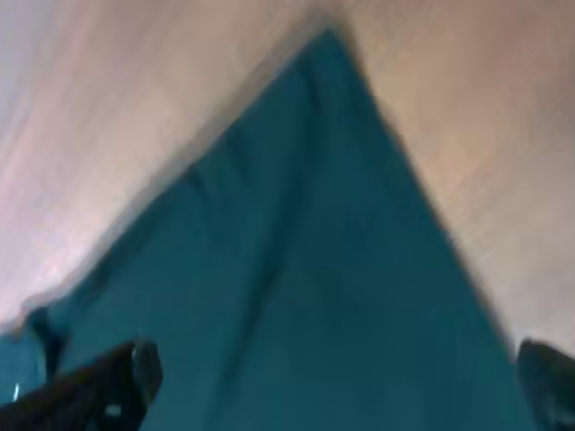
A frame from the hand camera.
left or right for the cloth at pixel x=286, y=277 left
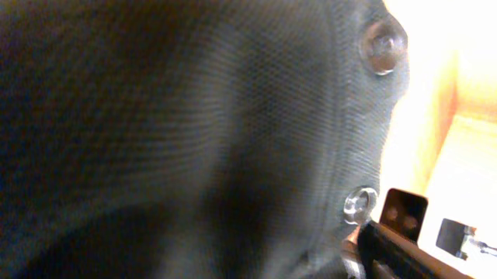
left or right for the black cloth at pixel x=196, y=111 left
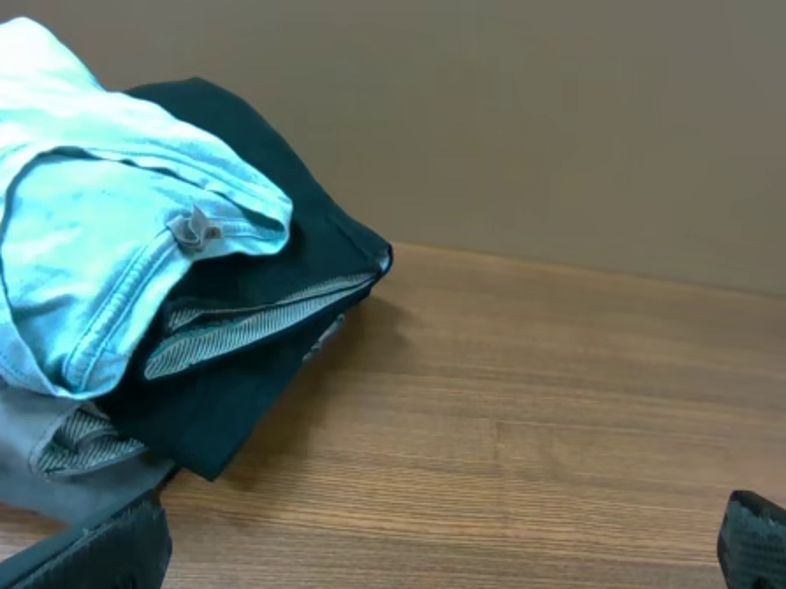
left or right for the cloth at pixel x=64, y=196 left
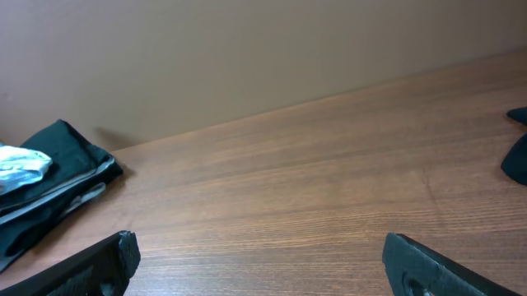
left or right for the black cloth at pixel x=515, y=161 right
